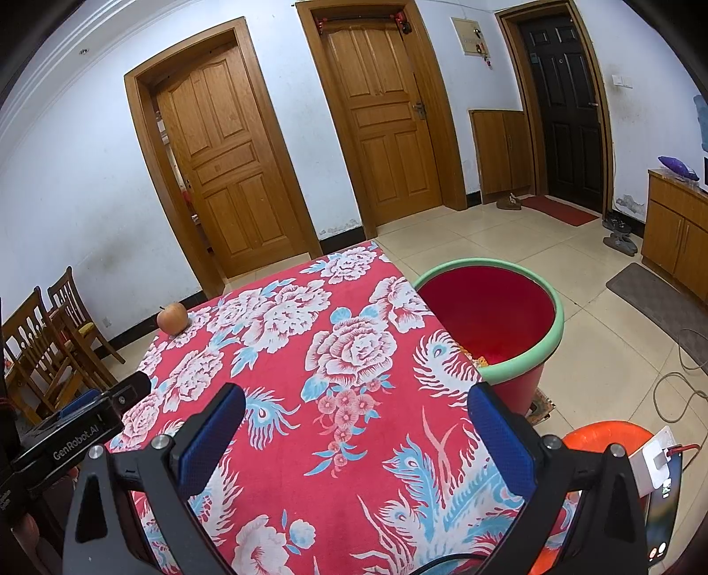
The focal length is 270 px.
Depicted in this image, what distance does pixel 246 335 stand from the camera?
0.407m

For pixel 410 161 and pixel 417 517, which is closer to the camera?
pixel 417 517

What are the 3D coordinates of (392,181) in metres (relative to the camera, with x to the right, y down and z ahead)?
(0.318, -1.068, 2.119)

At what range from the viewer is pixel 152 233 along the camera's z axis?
1.535 metres

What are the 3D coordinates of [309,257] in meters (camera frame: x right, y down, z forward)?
(-0.362, -0.390, 2.091)

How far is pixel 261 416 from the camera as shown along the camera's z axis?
0.265 meters

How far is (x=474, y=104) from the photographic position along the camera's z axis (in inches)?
65.71

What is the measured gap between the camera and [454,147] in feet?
6.091

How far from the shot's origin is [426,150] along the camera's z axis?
2.057m

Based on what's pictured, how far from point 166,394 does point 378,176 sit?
2.163 m

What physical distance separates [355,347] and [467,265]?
0.250m

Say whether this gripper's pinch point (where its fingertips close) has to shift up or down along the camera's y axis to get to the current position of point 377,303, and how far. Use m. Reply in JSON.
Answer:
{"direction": "up", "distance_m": 0.042}

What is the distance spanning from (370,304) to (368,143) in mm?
1994

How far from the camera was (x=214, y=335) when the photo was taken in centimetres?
43.4

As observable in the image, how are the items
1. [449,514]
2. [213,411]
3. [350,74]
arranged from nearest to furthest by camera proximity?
[213,411] < [449,514] < [350,74]

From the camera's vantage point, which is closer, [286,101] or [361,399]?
[361,399]

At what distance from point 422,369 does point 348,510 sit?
0.512 ft

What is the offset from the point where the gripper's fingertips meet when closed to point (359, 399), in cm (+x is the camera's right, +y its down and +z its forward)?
(0.3, 5.5, 12.8)

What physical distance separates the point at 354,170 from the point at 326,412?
1.881 metres

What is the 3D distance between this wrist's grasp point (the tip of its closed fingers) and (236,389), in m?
0.058

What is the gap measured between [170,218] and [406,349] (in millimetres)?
1975

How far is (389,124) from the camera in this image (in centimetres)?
185.6

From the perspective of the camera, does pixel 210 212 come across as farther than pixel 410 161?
No

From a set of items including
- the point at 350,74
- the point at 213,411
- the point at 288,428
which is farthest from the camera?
the point at 350,74

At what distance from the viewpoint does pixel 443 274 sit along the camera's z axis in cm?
44.1

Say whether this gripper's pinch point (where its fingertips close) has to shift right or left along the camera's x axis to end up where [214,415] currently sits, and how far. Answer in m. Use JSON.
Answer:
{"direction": "left", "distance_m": 0.052}

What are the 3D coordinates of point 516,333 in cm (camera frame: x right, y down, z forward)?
(29.4, 4.7, 43.2)
